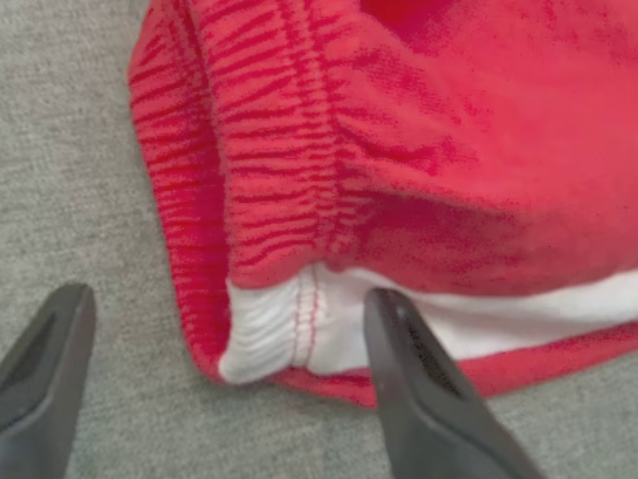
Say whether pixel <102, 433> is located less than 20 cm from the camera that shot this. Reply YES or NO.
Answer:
YES
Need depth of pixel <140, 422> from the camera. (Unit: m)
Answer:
0.115 m
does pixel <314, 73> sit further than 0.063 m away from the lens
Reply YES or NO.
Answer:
YES
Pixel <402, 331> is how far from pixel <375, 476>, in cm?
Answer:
4.7 cm
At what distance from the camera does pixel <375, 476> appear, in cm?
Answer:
13.0 cm
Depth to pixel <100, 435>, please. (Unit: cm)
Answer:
11.2 cm
